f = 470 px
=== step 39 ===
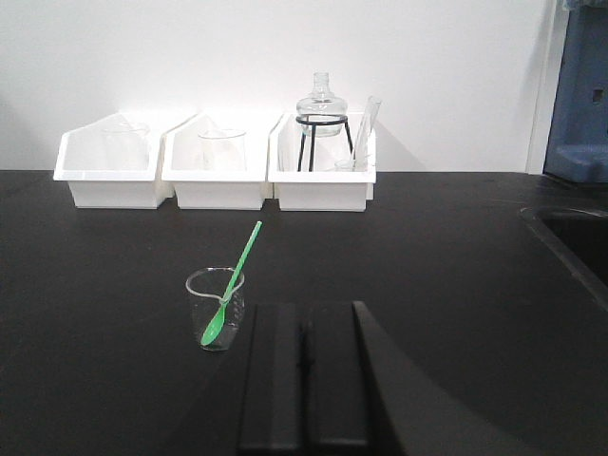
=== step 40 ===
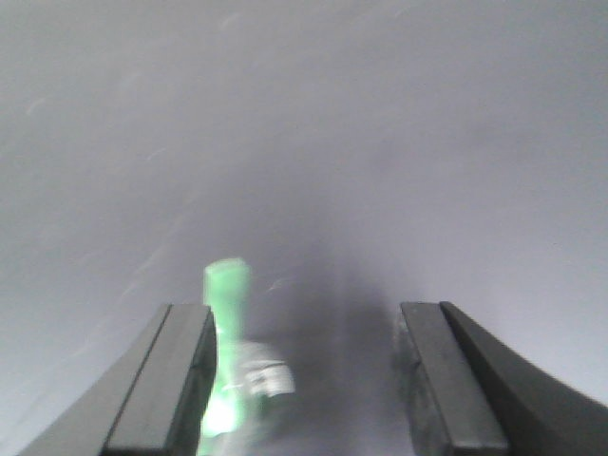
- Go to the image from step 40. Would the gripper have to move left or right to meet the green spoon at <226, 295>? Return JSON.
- {"answer": "left"}
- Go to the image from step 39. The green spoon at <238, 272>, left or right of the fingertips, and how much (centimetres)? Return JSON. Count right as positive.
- {"right_cm": -5.5}
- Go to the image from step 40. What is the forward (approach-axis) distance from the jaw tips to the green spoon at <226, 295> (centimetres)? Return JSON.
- {"answer_cm": 9.2}
